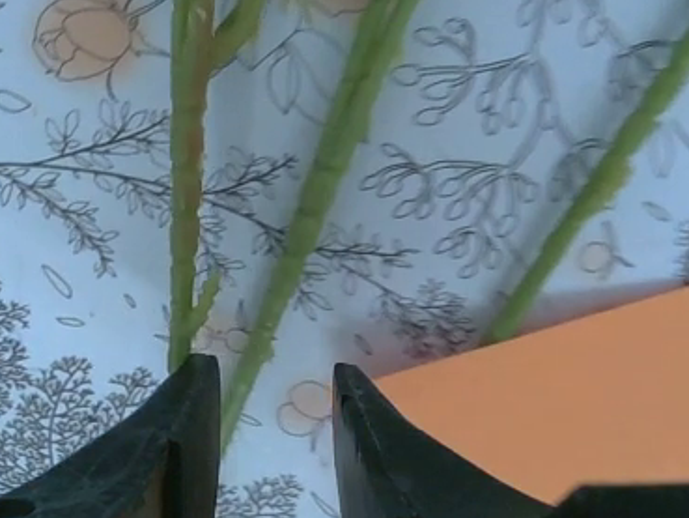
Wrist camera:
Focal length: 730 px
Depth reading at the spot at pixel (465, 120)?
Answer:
15.5 centimetres
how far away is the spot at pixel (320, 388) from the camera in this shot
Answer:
16.9 centimetres
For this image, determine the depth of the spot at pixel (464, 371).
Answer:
16.3 centimetres
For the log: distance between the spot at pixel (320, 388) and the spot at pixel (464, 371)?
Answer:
3.3 centimetres
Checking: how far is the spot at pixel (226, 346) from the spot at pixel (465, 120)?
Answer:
7.1 centimetres
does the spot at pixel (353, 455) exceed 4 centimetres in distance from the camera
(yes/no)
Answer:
yes
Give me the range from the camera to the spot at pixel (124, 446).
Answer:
9.3 centimetres
